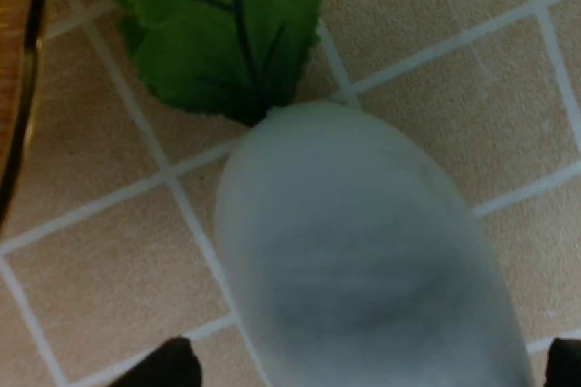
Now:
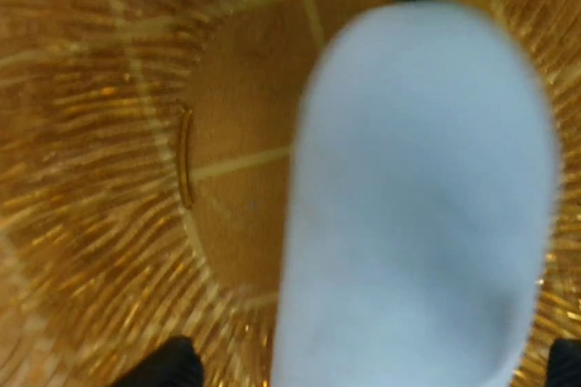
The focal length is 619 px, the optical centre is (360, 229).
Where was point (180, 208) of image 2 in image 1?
out of view
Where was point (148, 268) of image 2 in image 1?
out of view
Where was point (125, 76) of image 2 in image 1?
out of view
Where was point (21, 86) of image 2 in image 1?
out of view
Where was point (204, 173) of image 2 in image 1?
out of view
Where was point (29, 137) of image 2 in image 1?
out of view
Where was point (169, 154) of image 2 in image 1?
out of view
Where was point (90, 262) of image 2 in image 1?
out of view
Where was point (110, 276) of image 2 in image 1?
out of view
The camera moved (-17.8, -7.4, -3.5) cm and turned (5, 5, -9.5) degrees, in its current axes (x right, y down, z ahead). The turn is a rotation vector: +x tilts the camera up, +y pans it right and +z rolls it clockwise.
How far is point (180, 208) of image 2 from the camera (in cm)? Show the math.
Same point in image 1: out of view, so can't triangulate
Depth by eye ~ 16.0 cm
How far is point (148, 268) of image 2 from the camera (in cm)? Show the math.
Same point in image 1: out of view, so can't triangulate
Depth by eye ~ 16.2 cm
